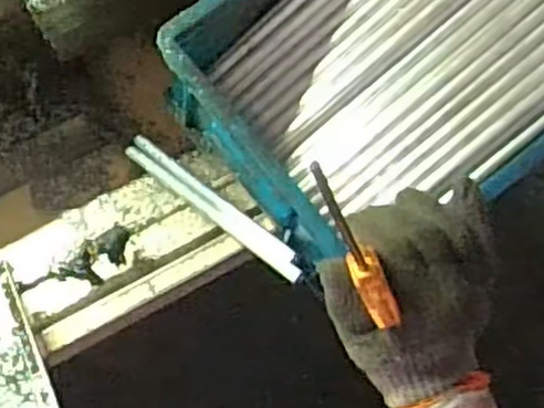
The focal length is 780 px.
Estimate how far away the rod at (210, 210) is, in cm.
69.3
